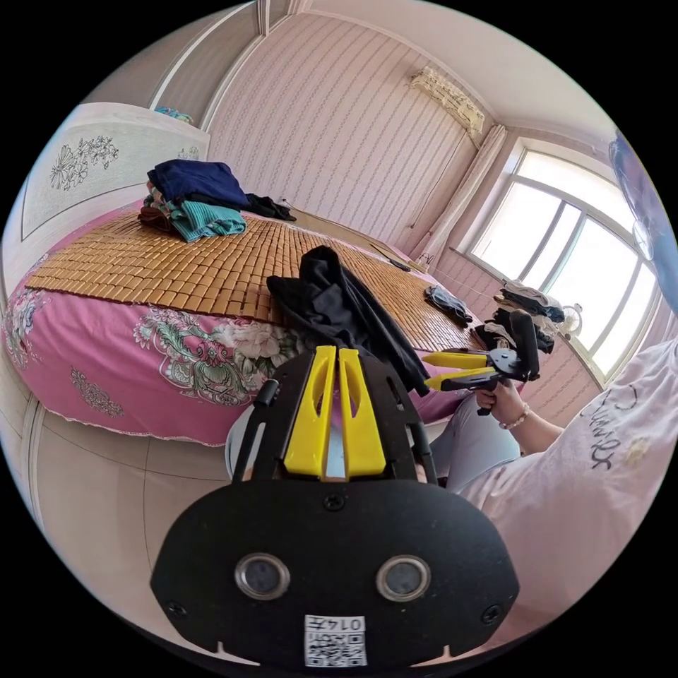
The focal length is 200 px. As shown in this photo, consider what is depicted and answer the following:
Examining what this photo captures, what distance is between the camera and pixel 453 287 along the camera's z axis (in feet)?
6.948

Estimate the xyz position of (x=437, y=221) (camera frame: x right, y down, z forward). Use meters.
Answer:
(1.274, -1.674, 2.194)

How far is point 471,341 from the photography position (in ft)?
2.610

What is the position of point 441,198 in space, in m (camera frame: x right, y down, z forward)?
(1.328, -1.983, 2.037)

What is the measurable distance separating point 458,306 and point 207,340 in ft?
3.947

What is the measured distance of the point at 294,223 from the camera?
3.750 ft

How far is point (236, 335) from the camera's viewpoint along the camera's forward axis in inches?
11.34

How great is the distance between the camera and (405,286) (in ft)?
3.267

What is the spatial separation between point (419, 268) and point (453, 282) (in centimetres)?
71.3

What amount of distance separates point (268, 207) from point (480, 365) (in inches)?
53.82

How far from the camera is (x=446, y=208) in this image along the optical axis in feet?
6.776

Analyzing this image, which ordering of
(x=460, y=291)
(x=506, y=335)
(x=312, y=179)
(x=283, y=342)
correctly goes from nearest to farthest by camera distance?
(x=283, y=342) < (x=506, y=335) < (x=312, y=179) < (x=460, y=291)

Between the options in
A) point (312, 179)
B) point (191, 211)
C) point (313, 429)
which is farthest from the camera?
point (312, 179)

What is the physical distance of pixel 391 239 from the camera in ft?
7.740

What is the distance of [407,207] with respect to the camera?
2.086 metres

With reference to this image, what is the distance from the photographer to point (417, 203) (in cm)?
205.5

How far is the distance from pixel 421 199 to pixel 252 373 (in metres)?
2.832

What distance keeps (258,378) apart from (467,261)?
254.0 centimetres

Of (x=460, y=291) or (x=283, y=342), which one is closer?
(x=283, y=342)

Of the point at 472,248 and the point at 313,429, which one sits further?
the point at 472,248

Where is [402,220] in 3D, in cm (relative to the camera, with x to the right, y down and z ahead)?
(76.2, -160.9, 220.0)

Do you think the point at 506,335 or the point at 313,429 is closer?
the point at 313,429

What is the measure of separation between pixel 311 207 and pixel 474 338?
81.18 inches
